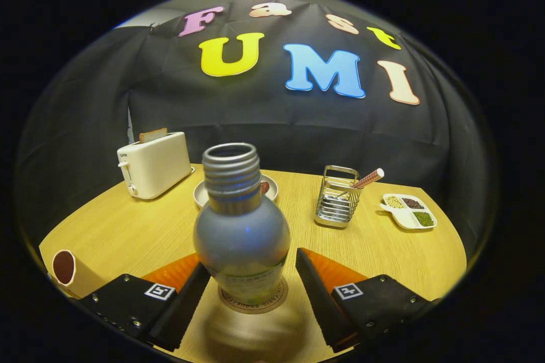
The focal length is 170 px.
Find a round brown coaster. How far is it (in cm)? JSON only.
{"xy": [247, 309], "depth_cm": 13.7}
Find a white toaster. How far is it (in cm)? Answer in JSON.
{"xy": [153, 160], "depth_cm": 36.4}
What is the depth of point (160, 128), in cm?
70.8
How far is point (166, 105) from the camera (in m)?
0.64
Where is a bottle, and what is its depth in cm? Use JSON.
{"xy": [240, 237], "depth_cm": 7.6}
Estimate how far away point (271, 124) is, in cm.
57.5
